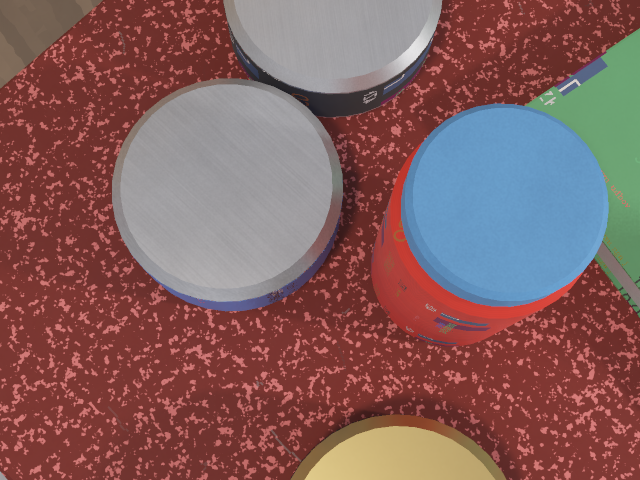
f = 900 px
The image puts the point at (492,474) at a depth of 12 inches.
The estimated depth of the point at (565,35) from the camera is 15 inches.
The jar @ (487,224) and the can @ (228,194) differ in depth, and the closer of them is the jar.
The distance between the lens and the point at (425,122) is 14 inches.
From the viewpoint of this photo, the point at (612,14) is 15 inches away.
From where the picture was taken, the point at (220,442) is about 13 inches away.
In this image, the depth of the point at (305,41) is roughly 13 inches.
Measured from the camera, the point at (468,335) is 12 inches away.
